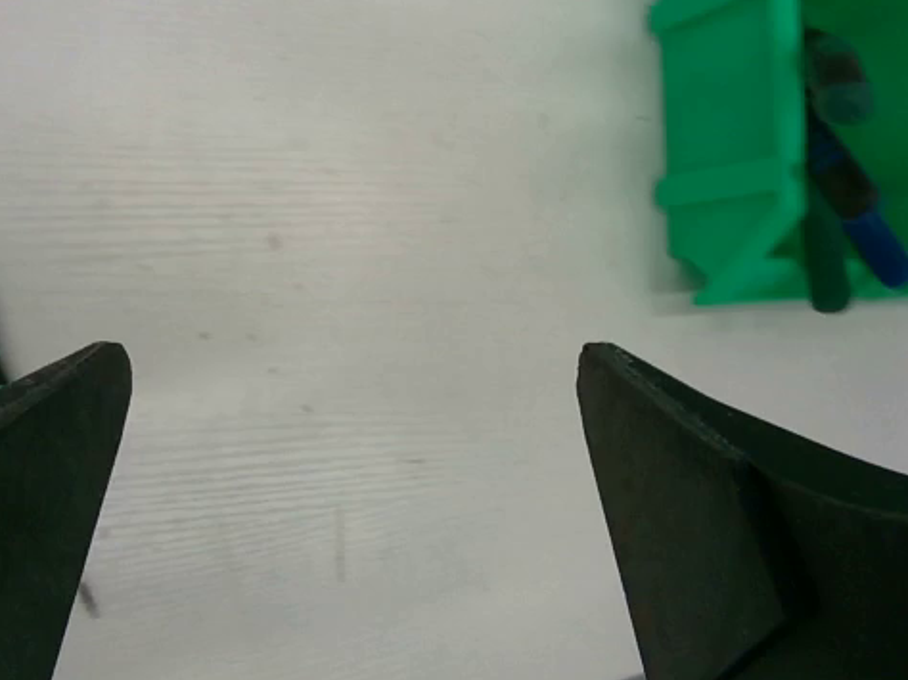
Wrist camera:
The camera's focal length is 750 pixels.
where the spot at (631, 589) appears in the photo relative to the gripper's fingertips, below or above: Below
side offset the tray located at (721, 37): Right by 6.4 inches
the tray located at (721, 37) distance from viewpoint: 13.5 inches
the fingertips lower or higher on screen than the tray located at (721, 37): Lower
